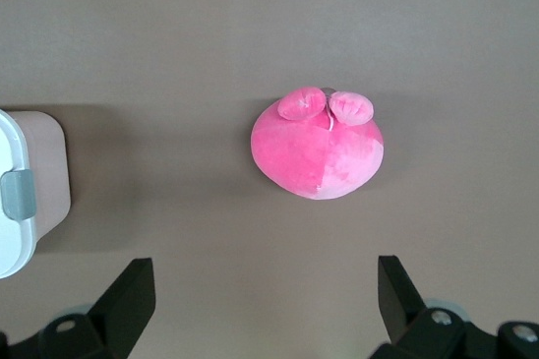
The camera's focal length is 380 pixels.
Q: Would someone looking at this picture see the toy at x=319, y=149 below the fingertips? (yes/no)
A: No.
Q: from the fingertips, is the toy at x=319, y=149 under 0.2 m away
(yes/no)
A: No.
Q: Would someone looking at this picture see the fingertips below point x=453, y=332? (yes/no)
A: No.
